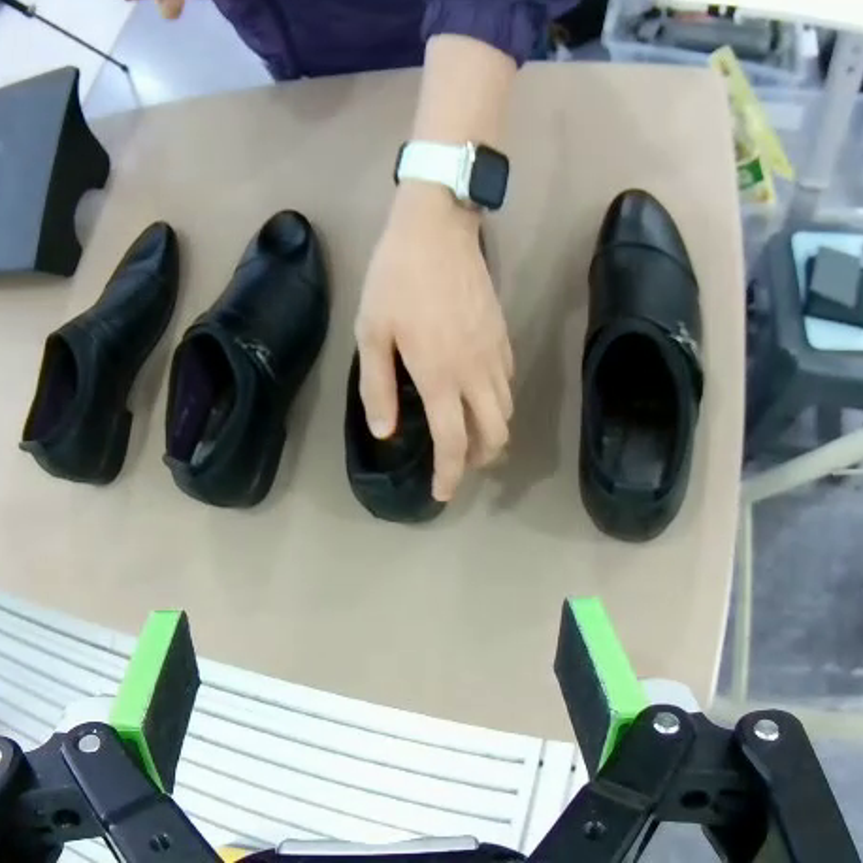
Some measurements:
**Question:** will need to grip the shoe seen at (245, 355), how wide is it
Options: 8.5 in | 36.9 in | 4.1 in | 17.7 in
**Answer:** 4.1 in

